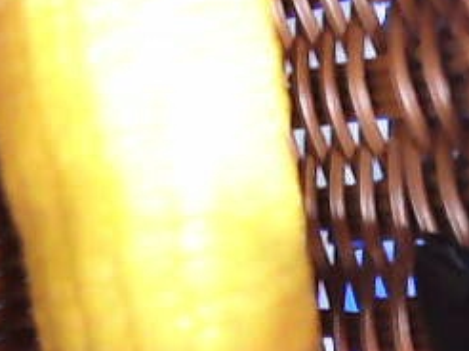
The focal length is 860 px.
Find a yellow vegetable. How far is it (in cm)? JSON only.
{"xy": [126, 54], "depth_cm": 12.4}
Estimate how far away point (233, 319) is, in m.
0.124
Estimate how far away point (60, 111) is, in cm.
12.5
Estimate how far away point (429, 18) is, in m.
0.135
